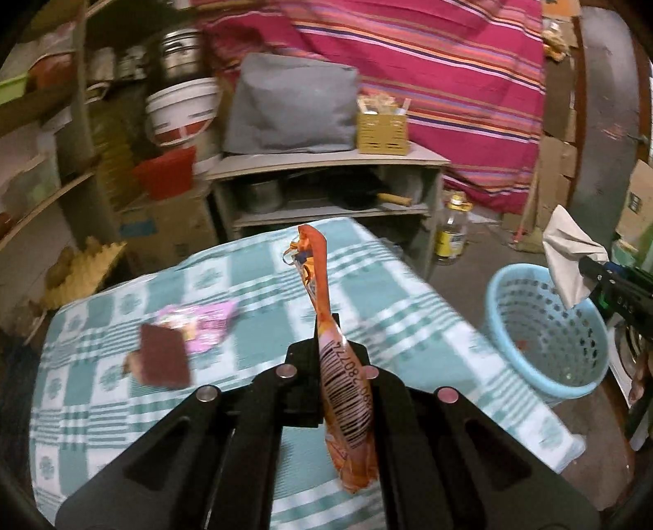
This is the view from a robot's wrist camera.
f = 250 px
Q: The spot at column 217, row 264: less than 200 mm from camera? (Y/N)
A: N
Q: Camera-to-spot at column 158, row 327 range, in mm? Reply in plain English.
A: Depth: 263 mm.
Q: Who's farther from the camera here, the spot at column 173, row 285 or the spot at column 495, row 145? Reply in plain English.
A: It's the spot at column 495, row 145.
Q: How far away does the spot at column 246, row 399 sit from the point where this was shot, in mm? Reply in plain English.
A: The depth is 65 mm.
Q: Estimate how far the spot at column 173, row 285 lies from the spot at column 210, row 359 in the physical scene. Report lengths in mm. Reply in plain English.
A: Roughly 175 mm.
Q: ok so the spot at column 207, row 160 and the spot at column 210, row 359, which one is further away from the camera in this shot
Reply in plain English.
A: The spot at column 207, row 160 is further away.
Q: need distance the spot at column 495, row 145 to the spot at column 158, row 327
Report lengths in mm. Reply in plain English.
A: Looks like 1504 mm.
